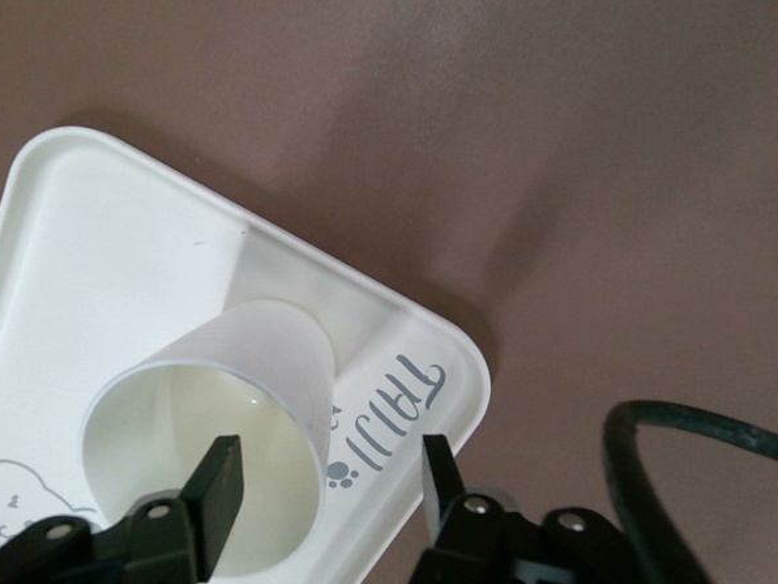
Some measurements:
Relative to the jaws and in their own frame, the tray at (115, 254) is 9.7 cm to the left, 6.1 cm up and 6.5 cm forward.
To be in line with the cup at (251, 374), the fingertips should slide 2.1 cm to the left.
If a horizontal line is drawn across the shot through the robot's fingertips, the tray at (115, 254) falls above it.
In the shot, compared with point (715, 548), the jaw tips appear higher.
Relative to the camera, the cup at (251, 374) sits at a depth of 14.4 cm.
